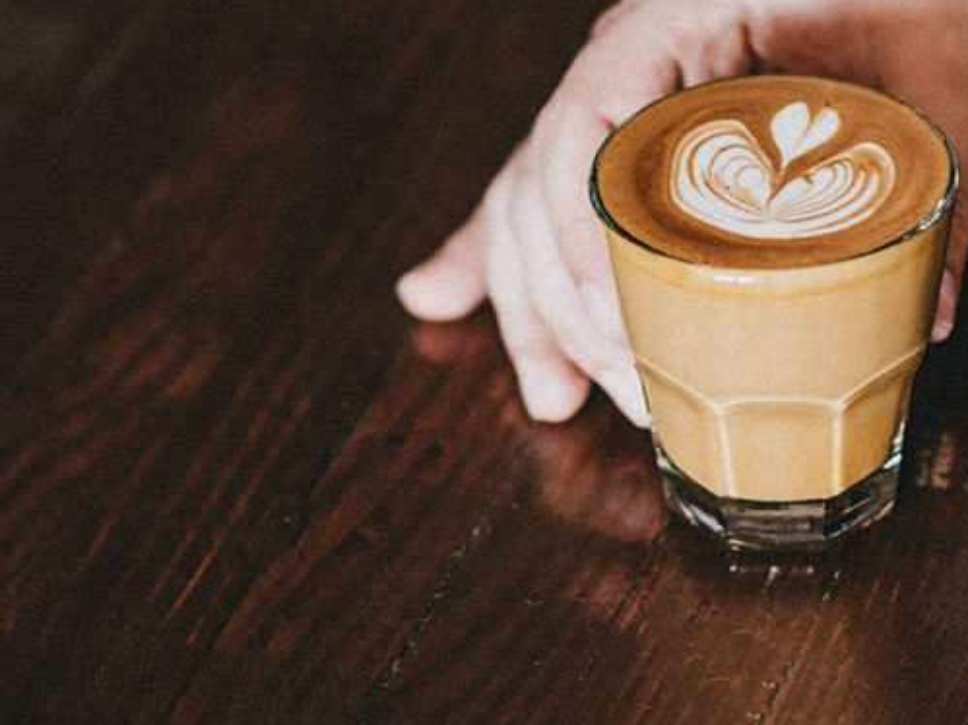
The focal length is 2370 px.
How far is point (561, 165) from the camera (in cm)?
51.9
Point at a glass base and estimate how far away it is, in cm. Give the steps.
Location: (782, 514)
Opposite edges: (672, 508), (893, 504)
Size in the image = √((893 - 672)² + (508 - 504)²) = 221 px
True size ≈ 4.7 cm
Depth = focal length · true size / size in the image = 2370 · 4.7 / 221 = 50.4 cm
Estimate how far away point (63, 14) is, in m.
0.673
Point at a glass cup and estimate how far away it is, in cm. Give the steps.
Location: (780, 377)
Opposite edges: (691, 520), (935, 128)
Size in the image = √((935 - 691)² + (520 - 128)²) = 462 px
True size ≈ 9.2 cm
Depth = focal length · true size / size in the image = 2370 · 9.2 / 462 = 47.2 cm
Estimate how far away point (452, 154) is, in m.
0.614
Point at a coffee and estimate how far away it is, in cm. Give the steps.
Location: (778, 293)
Opposite edges: (771, 76), (782, 541)
Size in the image = √((782 - 771)² + (541 - 76)²) = 465 px
True size ≈ 9.3 cm
Depth = focal length · true size / size in the image = 2370 · 9.3 / 465 = 47.4 cm
